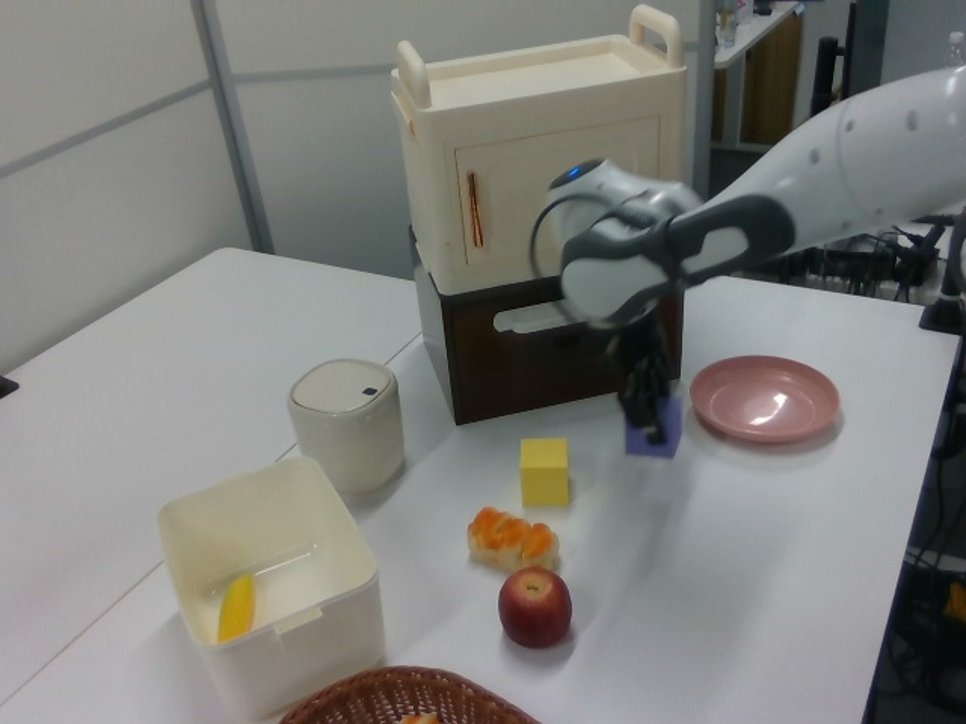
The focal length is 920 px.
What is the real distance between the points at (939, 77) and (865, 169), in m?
0.080
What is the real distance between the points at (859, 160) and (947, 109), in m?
0.070
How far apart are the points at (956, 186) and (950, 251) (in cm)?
6.5
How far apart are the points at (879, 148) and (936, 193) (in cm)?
5.4
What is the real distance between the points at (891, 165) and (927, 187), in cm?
3.1
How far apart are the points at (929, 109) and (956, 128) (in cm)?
2.5
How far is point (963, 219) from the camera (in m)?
0.623
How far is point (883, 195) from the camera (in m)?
0.706
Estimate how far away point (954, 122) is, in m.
0.651
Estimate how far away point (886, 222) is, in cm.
73.6
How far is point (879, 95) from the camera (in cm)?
70.5
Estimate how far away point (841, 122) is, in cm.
72.2
